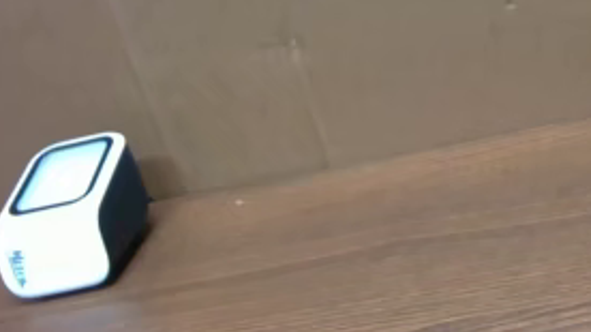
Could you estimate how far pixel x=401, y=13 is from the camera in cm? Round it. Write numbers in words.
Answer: Fifty-nine centimetres
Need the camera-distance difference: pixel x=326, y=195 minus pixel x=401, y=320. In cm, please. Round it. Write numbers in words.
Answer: Twenty centimetres
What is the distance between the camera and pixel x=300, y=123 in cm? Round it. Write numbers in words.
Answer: Sixty-six centimetres
